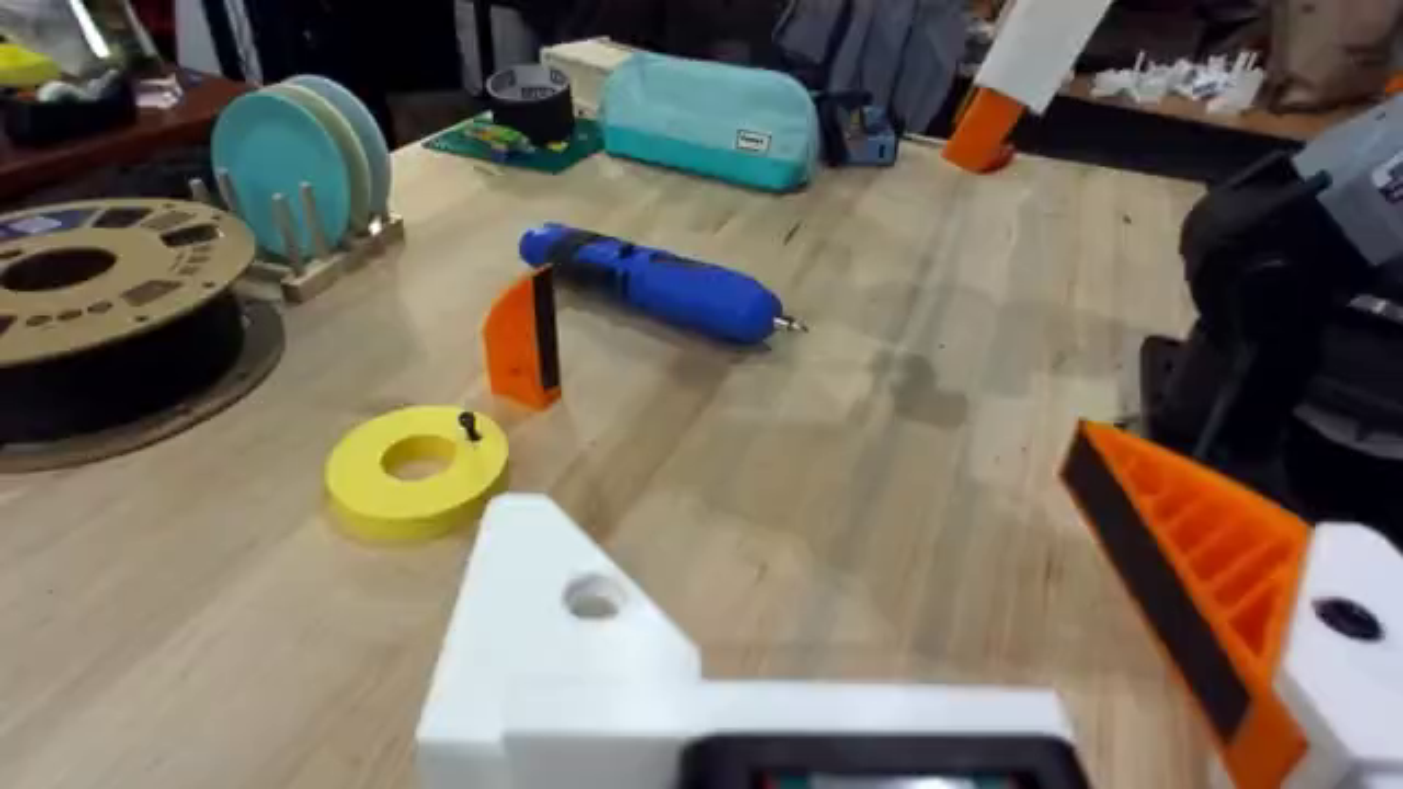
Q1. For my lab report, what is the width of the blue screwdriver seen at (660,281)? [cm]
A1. approx. 4.6 centimeters

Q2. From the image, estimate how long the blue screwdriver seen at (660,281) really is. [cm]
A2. approx. 21.5 centimeters

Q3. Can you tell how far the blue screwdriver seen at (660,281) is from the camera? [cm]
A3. approx. 52.9 centimeters

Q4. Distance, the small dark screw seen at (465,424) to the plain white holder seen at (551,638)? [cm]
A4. approx. 31.0 centimeters

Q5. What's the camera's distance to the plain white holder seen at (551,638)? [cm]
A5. approx. 12.0 centimeters

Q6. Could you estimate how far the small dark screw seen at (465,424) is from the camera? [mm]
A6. approx. 413 millimeters

